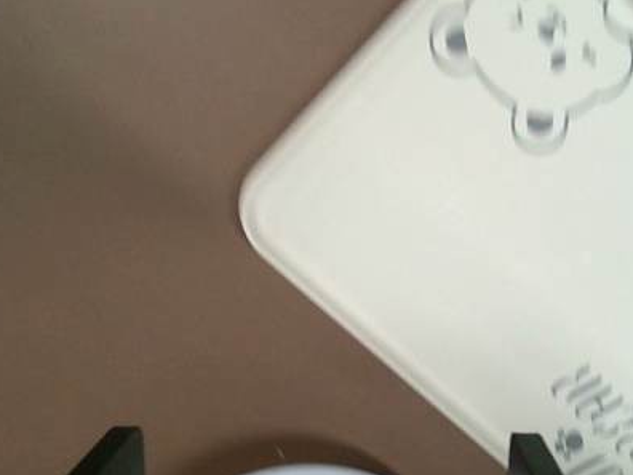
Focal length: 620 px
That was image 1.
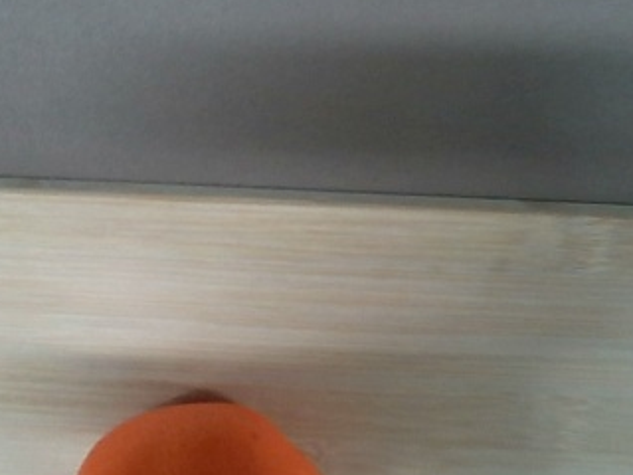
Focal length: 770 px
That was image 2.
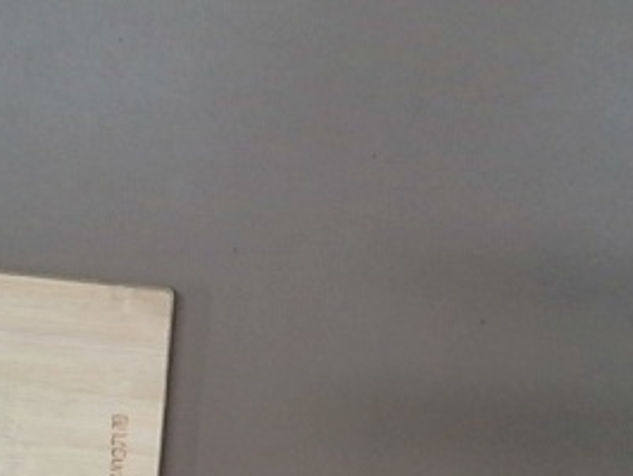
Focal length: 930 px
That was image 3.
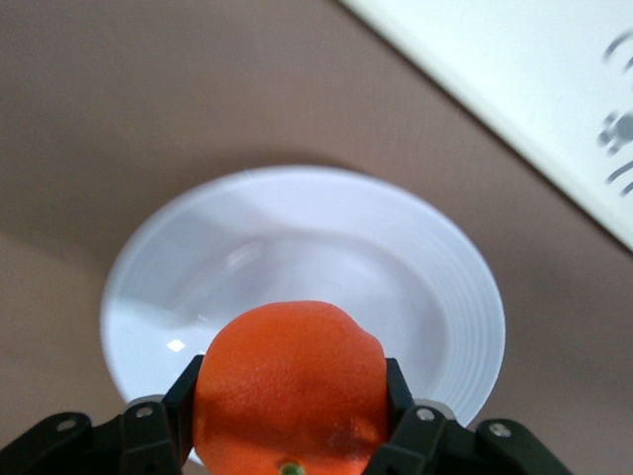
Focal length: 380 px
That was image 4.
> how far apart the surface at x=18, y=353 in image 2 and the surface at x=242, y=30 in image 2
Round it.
It's about 11 cm.
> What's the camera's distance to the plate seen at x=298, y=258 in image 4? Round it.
It's about 21 cm away.
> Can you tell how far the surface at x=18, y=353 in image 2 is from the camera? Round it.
22 cm.
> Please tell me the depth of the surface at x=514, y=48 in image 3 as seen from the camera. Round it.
Roughly 59 cm.
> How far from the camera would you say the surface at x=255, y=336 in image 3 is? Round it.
Its depth is about 60 cm.
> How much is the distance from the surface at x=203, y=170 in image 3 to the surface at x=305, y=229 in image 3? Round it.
Around 8 cm, point to point.
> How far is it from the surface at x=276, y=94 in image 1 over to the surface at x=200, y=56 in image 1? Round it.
I'd say 5 cm.
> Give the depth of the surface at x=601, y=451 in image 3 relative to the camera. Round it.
Maybe 62 cm.
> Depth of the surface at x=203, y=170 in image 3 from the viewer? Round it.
The depth is 59 cm.
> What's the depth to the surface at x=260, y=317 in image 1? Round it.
Depth: 39 cm.
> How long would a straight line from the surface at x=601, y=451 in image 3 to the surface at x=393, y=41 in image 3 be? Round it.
approx 30 cm
